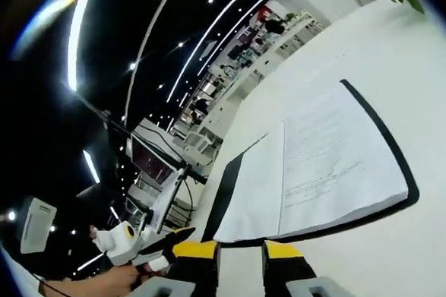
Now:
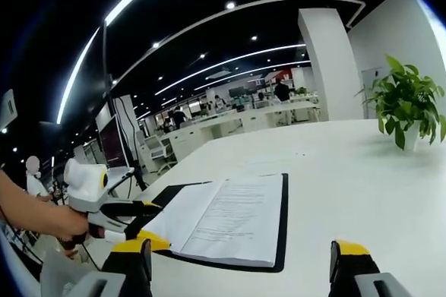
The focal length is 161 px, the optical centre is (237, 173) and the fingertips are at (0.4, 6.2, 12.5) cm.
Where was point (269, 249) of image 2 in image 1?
[393, 173]
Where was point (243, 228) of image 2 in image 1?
[343, 160]
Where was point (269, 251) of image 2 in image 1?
[395, 176]
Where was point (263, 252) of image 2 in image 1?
[390, 181]
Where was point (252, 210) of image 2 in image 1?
[340, 132]
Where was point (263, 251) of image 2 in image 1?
[388, 179]
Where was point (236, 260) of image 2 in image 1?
[361, 211]
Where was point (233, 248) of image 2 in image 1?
[347, 195]
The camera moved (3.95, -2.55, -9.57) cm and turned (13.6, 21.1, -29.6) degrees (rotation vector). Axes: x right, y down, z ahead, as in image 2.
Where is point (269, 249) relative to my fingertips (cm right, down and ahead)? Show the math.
Match in image 1: (393, 173)
Lens distortion: too large to triangulate
Depth ≈ 24.3 cm
Right of the camera ≈ 5.3 cm
Down from the camera ≈ 12.7 cm
From the fingertips = (right, down, depth) - fingertips = (5.3, 12.7, 24.3) - (0.4, 6.2, 12.5) = (4.9, 6.5, 11.8) cm
Is that point where the fingertips would close? no
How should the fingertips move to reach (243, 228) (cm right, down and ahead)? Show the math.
Match in image 1: (343, 160)
Lens distortion: too large to triangulate
Depth ≈ 30.9 cm
Right of the camera ≈ 1.2 cm
Down from the camera ≈ 11.0 cm
From the fingertips = (right, down, depth) - fingertips = (1.2, 11.0, 30.9) - (0.4, 6.2, 12.5) = (0.8, 4.8, 18.4) cm
Is that point where the fingertips would close? no
